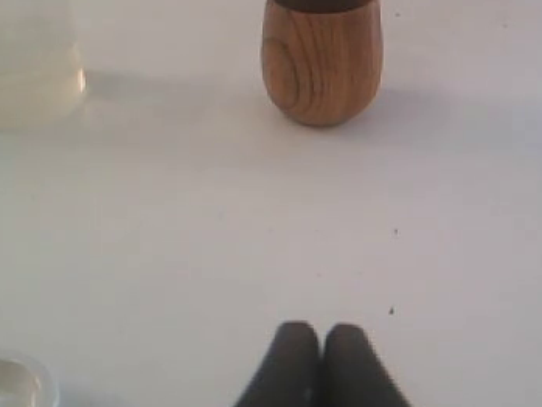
Q: What's the 3D distance the spot at (370, 67) to the wooden cup near (323, 48) (cm)? Number only.
A: 3.4
Q: depth check: the wooden cup near (323, 48) beyond the spot at (427, 403)?
A: yep
Q: The spot at (199, 337) — depth (cm)? Number only.
A: 35.8
Q: From where this photo was taken, how far away is the spot at (27, 31) (cm)? Number only.
A: 49.0
